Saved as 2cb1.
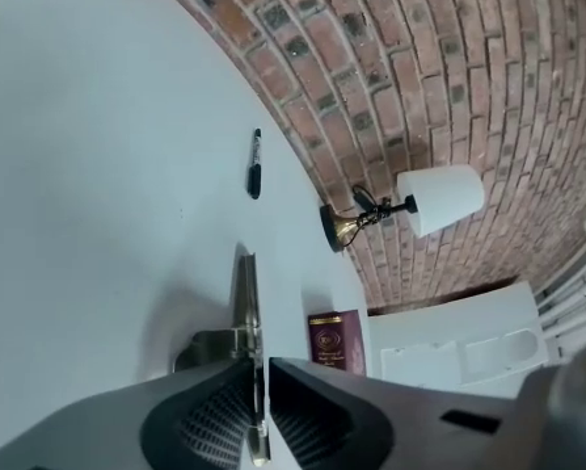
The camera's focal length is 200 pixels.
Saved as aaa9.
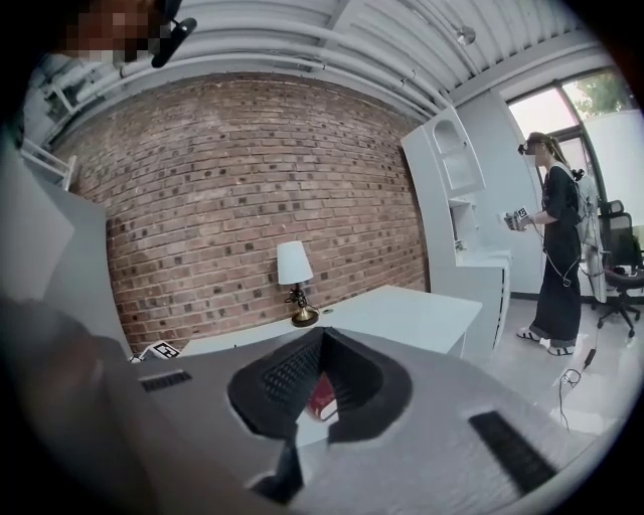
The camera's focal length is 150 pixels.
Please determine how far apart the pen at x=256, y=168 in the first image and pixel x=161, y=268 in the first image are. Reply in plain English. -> About 159 mm, straight-line.
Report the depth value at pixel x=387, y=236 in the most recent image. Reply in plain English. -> Pixel x=387, y=236 in the most recent image sits about 1043 mm away.
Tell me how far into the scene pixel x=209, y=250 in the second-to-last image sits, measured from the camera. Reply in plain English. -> Around 129 mm.
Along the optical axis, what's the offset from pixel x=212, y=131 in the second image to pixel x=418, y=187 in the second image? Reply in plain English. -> Pixel x=418, y=187 in the second image is 480 mm farther back.
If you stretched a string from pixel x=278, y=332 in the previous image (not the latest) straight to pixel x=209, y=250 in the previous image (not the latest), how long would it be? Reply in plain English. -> My estimate is 107 mm.
